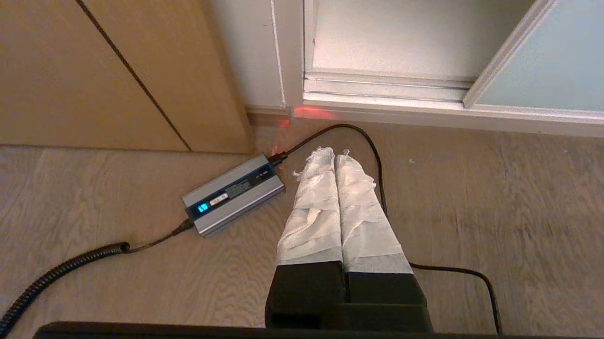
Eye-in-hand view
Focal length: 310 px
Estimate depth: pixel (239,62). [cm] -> It's 64.4cm away.
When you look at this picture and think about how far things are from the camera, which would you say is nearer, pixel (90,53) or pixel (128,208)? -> Pixel (90,53) is the nearer one.
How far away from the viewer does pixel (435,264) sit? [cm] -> 68.8cm from the camera.
